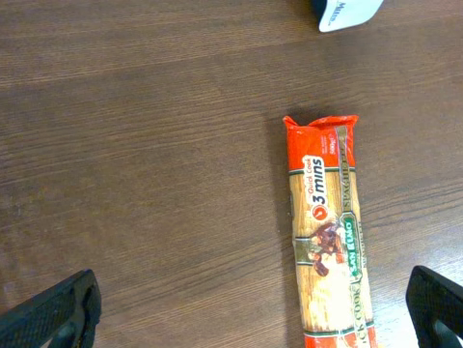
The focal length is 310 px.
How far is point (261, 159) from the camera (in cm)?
39.0
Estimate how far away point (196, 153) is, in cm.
37.6
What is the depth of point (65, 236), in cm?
33.5
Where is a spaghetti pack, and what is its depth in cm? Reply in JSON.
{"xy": [329, 232], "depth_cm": 35.3}
